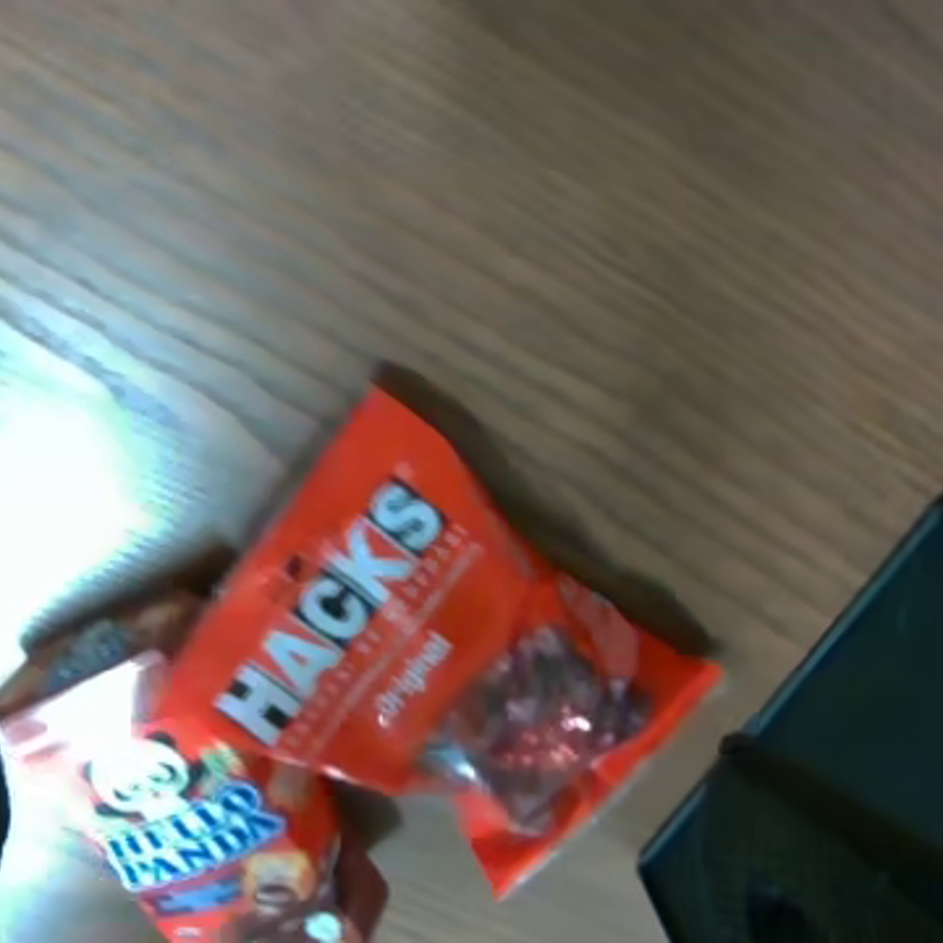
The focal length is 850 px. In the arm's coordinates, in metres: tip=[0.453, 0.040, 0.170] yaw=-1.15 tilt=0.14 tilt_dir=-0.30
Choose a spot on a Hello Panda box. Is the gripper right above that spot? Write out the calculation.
Hello Panda box: at (216, 829)
Spot straight below the gripper: (291, 383)
Offset right in the image ≈ -0.028 m
Offset up in the image ≈ -0.135 m
Image right, in the arm's axes = (cos(yaw), sin(yaw)) = (cos(-1.15), sin(-1.15)) = (0.408, -0.913)
Image up, in the arm's axes = (-sin(yaw), cos(yaw)) = (0.913, 0.408)
Move = offset right × image right + offset up × image up = -0.028 × (0.408, -0.913) + (-0.135) × (0.913, 0.408) = (-0.135, -0.030) m
Target = tip + move = (0.453, 0.040) + (-0.135, -0.030) = (0.318, 0.010) m
Length of the move = √((-0.135)² + (-0.030)²) = 0.138 m
Lined up (within 0.02 m)? 0.138 ≥ 0.02, so no
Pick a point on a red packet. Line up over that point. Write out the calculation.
Red packet: at (402, 658)
Spot straight below the gripper: (291, 383)
Offset right in the image ≈ 0.031 m
Offset up in the image ≈ -0.076 m
Image right, in the arm's axes = (cos(yaw), sin(yaw)) = (cos(-1.15), sin(-1.15)) = (0.408, -0.913)
Image up, in the arm's axes = (-sin(yaw), cos(yaw)) = (0.913, 0.408)
Move = offset right × image right + offset up × image up = 0.031 × (0.408, -0.913) + (-0.076) × (0.913, 0.408) = (-0.057, -0.059) m
Target = tip + move = (0.453, 0.040) + (-0.057, -0.059) = (0.396, -0.019) m
Length of the move = √((-0.057)² + (-0.059)²) = 0.082 m
Already lined up (within 0.02 m)? 0.082 ≥ 0.02, so no
